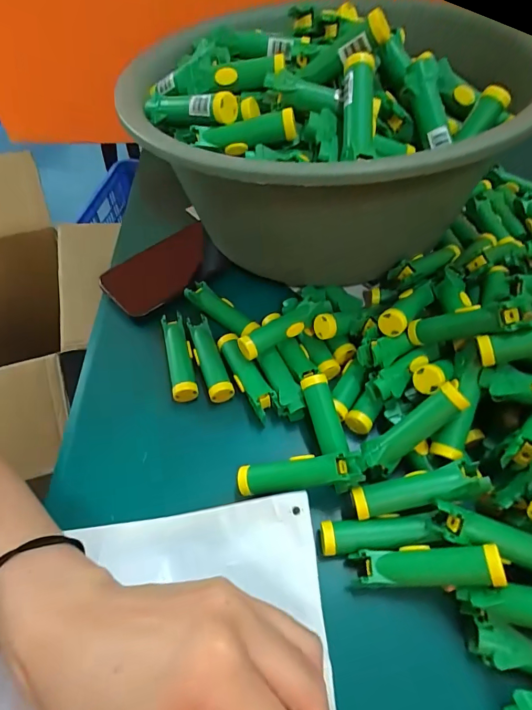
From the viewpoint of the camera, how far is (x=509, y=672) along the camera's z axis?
0.700 feet

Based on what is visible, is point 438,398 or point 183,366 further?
point 183,366

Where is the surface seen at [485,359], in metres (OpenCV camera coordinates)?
(0.139, 0.003, 0.257)

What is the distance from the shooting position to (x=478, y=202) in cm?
43.3

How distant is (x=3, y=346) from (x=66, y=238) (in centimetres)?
24.0

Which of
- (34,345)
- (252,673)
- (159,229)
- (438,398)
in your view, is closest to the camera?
(252,673)

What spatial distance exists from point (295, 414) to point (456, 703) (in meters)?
0.185

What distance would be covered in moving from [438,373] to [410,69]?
208 mm

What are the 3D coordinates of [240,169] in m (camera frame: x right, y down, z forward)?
(-0.015, -0.110, 0.241)

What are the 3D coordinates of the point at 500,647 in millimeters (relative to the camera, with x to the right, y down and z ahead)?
(122, 152, 211)

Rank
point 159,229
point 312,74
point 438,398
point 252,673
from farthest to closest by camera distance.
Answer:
1. point 159,229
2. point 312,74
3. point 438,398
4. point 252,673

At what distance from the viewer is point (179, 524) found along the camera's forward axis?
262 millimetres

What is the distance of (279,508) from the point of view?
0.808 ft

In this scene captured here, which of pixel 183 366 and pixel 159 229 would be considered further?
pixel 159 229

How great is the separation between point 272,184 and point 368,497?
199 mm

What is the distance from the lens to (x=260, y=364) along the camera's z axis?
319 mm

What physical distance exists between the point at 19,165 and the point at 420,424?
881mm

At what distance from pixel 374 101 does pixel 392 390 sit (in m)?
0.195

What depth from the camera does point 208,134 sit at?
28.9 cm

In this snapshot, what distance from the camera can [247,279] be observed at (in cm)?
38.9

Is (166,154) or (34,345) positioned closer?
(166,154)

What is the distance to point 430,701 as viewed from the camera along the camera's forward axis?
0.223 meters

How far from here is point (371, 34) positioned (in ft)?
0.871
